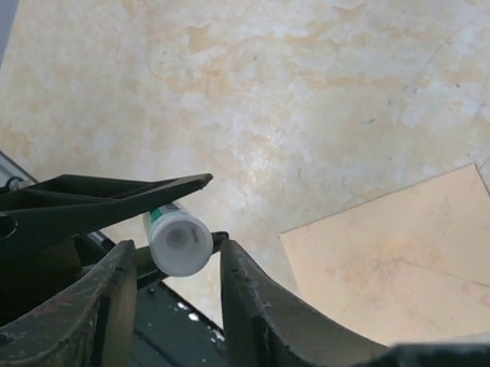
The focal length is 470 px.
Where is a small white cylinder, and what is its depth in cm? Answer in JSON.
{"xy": [179, 237], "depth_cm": 14.8}
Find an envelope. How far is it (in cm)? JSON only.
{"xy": [407, 269], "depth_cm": 35.1}
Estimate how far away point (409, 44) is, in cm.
35.1
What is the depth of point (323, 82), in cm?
39.1
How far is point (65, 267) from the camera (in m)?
0.203
